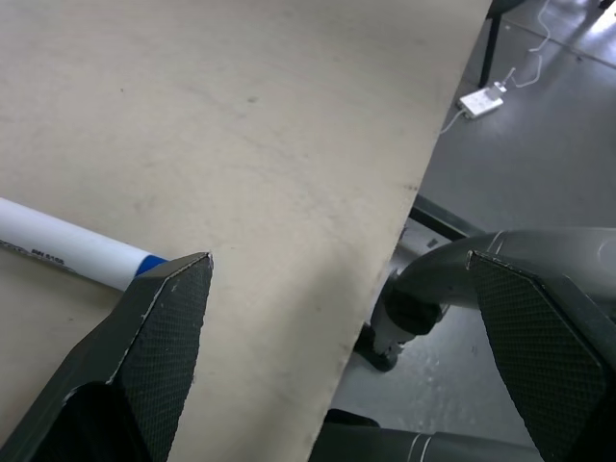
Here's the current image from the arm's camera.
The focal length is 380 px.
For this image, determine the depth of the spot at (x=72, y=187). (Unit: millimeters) 131 millimeters
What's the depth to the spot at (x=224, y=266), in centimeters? 12.8 centimeters
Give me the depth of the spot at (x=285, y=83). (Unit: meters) 0.178 meters
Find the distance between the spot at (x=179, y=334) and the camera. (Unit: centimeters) 7.8 centimeters
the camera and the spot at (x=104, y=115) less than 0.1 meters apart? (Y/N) N
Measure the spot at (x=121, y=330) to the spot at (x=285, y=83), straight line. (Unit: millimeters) 145 millimeters
